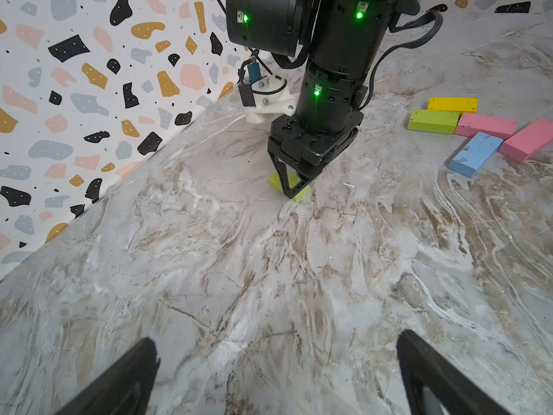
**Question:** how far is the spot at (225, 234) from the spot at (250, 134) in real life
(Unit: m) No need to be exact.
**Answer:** About 0.21 metres

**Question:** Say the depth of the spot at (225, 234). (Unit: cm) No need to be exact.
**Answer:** About 34 centimetres

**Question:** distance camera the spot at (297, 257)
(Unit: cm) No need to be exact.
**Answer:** About 30 centimetres

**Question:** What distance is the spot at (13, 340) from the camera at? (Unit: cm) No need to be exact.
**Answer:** About 32 centimetres

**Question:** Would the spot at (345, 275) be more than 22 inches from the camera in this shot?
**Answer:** No

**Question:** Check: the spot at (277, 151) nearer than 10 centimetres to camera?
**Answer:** No

